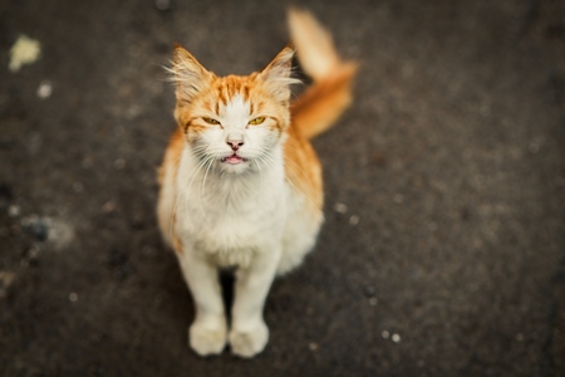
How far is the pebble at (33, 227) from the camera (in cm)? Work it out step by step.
Edges: (21, 220), (47, 237)
Physical size: about 13.2 cm
Size in pixels = sqrt((47 - 21)^2 + (237 - 220)^2) = 31 px
Focal length: about 500 px
Depth = focal length * physical size / size in pixels = 500 * 13.2 / 31 = 212.9 cm
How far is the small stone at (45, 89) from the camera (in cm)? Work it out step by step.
Edges: (44, 80), (44, 99)
Physical size: about 9.0 cm
Size in pixels = 99 - 80 = 19 px
Depth = focal length * physical size / size in pixels = 500 * 9.0 / 19 = 236.8 cm
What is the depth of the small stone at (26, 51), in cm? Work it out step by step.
Edges: (19, 35), (19, 68)
Physical size: about 17.0 cm
Size in pixels = 68 - 35 = 33 px
Depth = focal length * physical size / size in pixels = 500 * 17.0 / 33 = 257.6 cm
